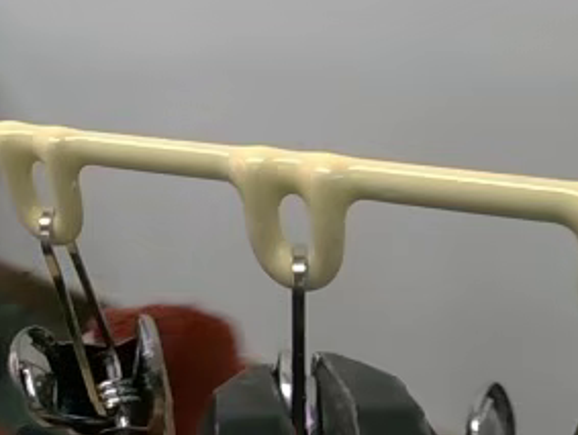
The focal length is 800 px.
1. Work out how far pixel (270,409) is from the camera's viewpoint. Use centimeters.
8.2 centimeters
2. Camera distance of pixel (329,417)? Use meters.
0.086 meters
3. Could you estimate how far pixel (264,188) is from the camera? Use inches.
4.9 inches
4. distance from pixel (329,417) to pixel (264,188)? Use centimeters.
4.7 centimeters
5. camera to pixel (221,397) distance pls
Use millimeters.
85 millimeters
